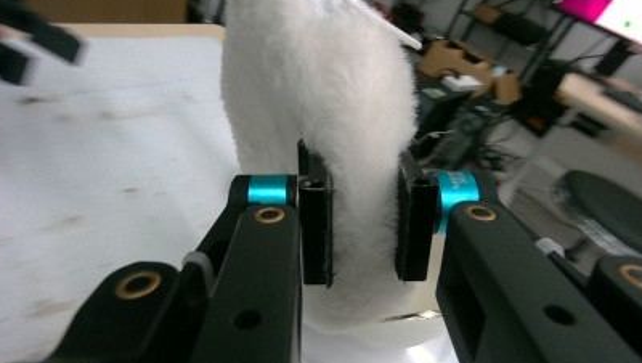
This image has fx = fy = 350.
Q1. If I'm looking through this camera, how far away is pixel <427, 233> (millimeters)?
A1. Depth: 92 mm.

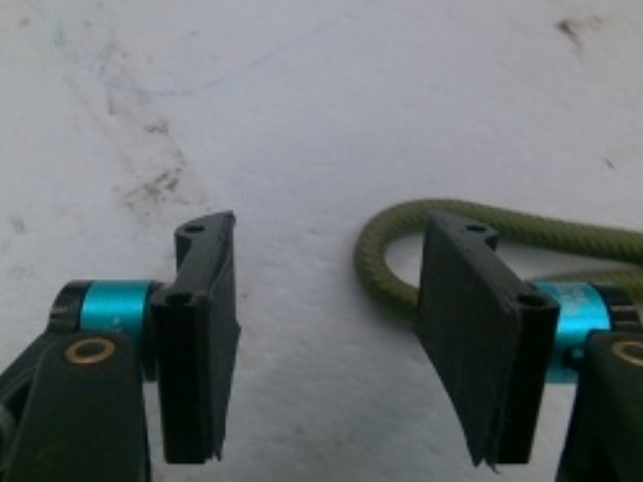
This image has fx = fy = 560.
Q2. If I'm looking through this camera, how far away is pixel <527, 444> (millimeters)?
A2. Depth: 79 mm.

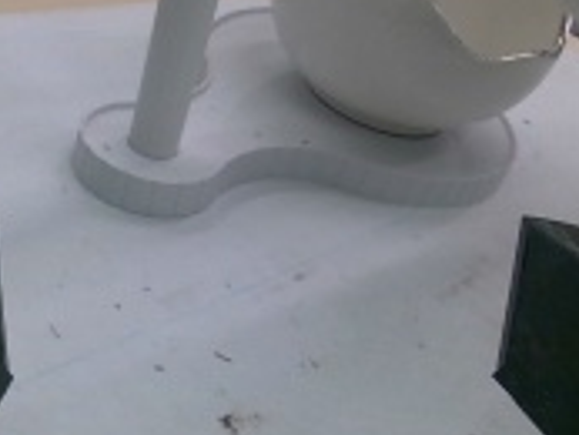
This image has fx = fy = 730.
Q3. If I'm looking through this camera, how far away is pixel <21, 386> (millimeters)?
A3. Depth: 188 mm.

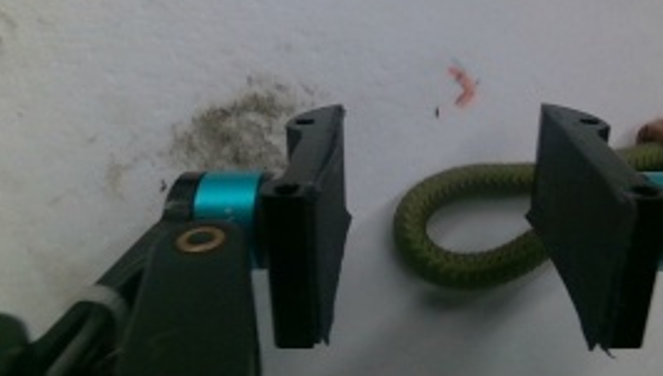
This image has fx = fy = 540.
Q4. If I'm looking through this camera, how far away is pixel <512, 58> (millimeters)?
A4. Depth: 137 mm.

